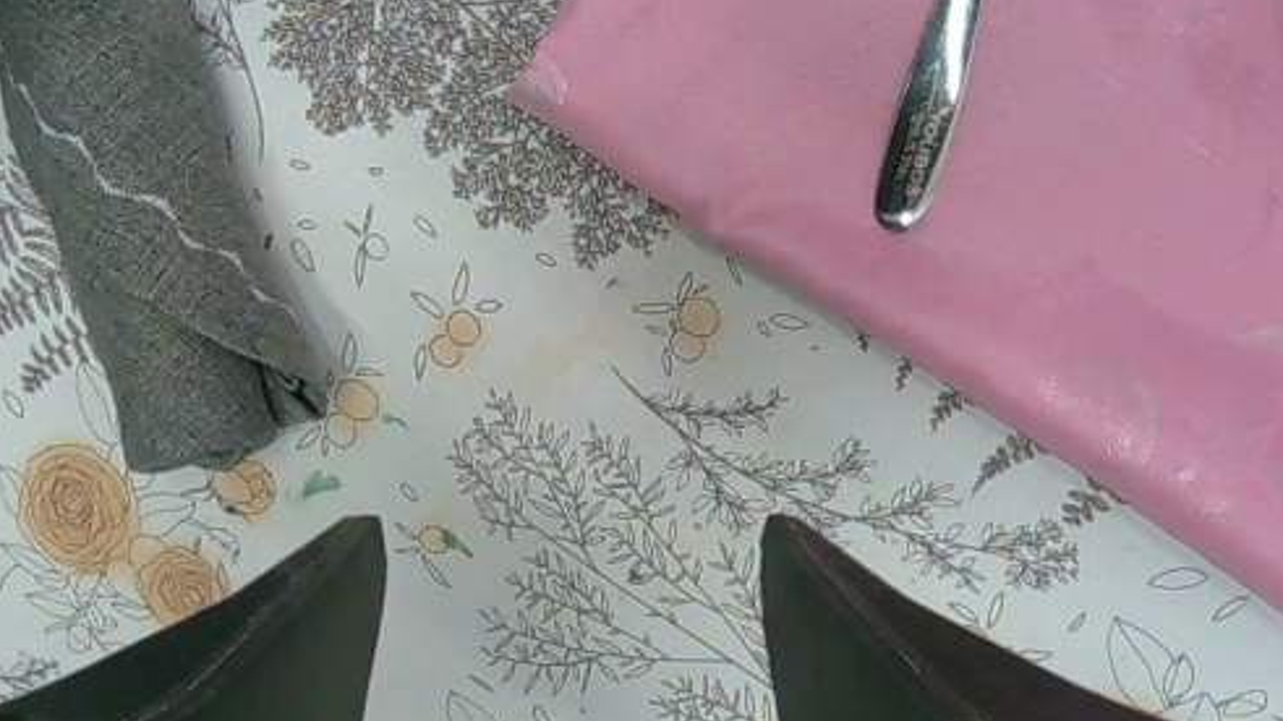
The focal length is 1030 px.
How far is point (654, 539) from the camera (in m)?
0.267
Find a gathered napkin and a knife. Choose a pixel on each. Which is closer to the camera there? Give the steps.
Gathered napkin: pixel (116, 121), depth ~ 25.5 cm
Knife: pixel (928, 111), depth ~ 22.8 cm
Comparison: 22.8 < 25.5
Closer: knife
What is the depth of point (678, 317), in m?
0.255
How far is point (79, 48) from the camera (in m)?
0.254
